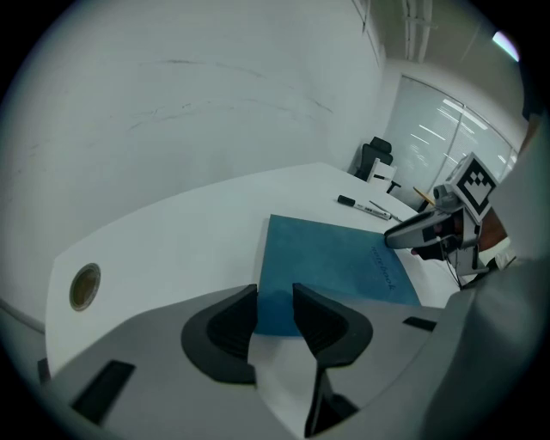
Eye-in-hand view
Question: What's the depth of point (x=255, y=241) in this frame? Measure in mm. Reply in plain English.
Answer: The z-distance from the camera to point (x=255, y=241) is 164 mm.

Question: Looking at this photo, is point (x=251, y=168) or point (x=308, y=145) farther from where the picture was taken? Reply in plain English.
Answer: Between point (x=251, y=168) and point (x=308, y=145), the one lying at greater depth is point (x=308, y=145).

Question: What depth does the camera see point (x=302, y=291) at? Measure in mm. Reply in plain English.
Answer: Seen from the camera, point (x=302, y=291) lies at a depth of 88 mm.

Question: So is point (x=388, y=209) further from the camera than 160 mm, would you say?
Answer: yes

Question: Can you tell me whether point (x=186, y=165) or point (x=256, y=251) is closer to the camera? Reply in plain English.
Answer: Weighing point (x=186, y=165) against point (x=256, y=251) for camera distance, the nearer is point (x=256, y=251).

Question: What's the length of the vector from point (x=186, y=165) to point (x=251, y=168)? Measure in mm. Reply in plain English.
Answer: Taking depth into account, point (x=186, y=165) and point (x=251, y=168) are 271 mm apart.

